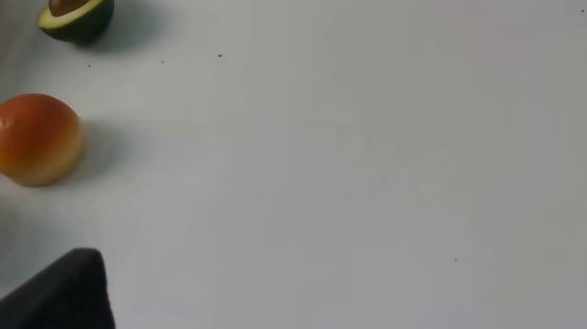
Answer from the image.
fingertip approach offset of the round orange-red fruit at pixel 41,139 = 0.291 meters.
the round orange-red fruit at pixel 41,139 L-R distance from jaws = Left by 0.190 meters.
